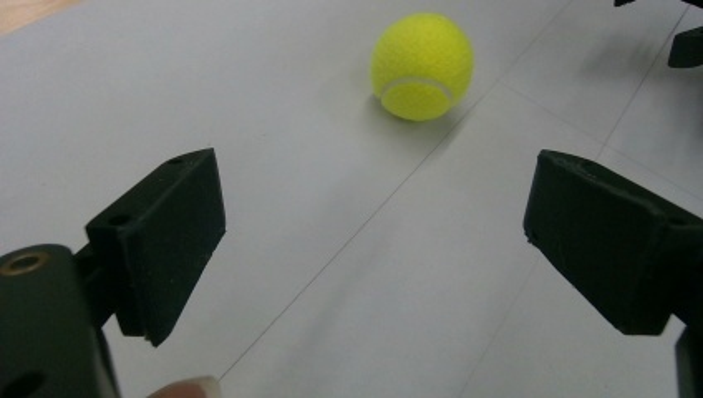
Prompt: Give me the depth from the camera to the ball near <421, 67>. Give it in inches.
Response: 8.2

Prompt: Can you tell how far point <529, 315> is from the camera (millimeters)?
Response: 196

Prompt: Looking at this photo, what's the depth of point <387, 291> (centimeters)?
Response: 19.5

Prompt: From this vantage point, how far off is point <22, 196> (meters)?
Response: 0.202

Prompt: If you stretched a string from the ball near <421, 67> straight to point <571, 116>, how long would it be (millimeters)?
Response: 148

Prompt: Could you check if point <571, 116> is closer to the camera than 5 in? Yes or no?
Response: No.

